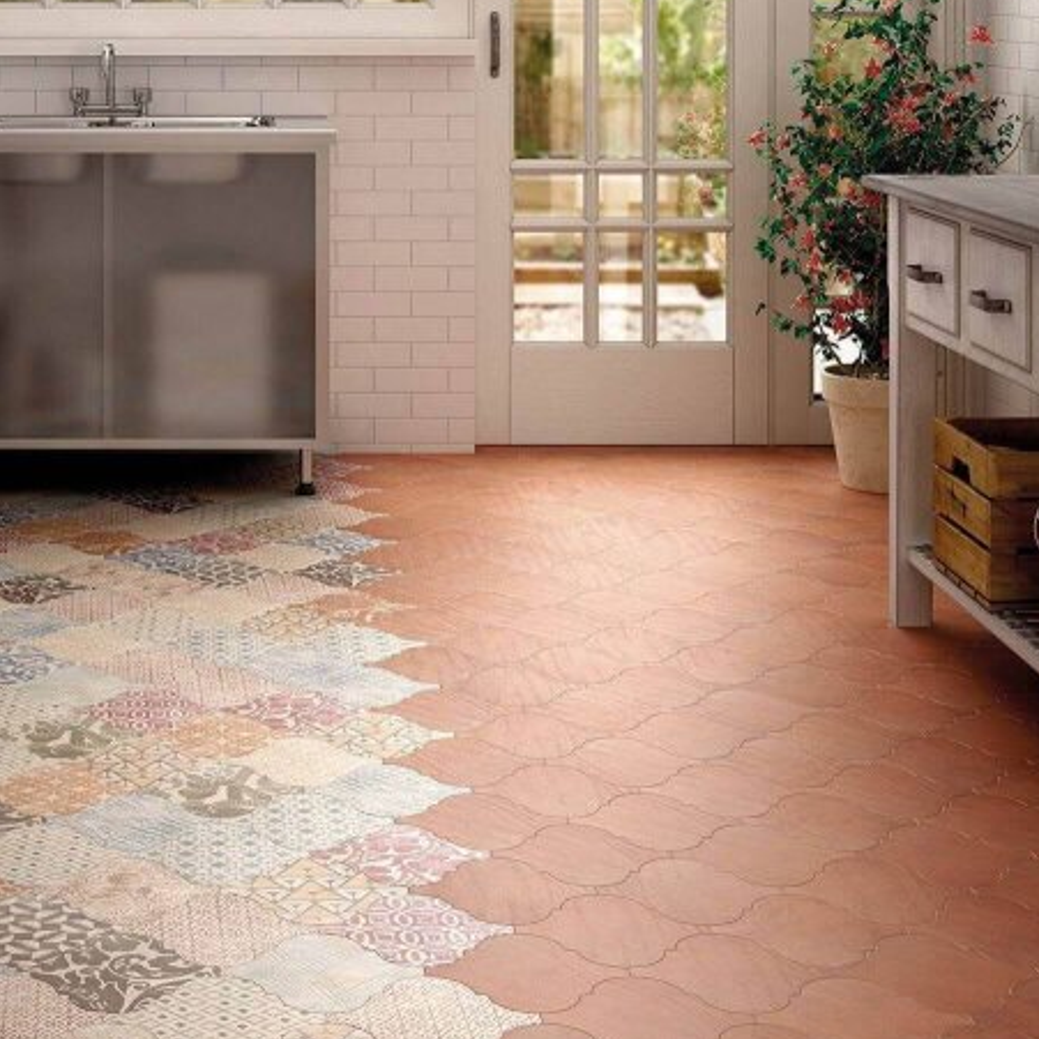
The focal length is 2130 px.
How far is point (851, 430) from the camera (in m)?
6.070
